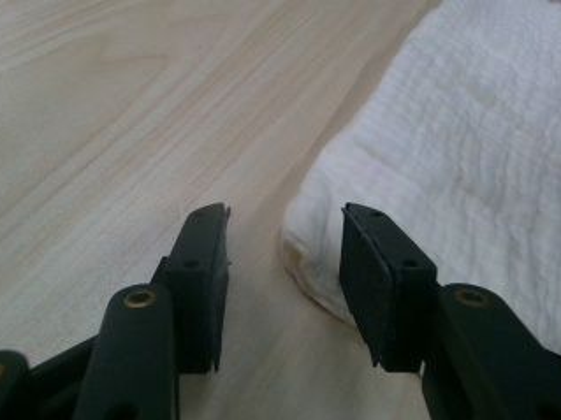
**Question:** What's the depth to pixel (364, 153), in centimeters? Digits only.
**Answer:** 15.3

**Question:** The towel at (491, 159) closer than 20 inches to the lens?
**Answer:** yes

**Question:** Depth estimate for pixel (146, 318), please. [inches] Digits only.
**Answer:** 2.5

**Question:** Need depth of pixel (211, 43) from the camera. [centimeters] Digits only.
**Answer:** 15.7

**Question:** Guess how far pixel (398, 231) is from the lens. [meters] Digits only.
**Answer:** 0.086

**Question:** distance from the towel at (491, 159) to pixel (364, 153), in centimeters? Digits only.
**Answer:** 6.5

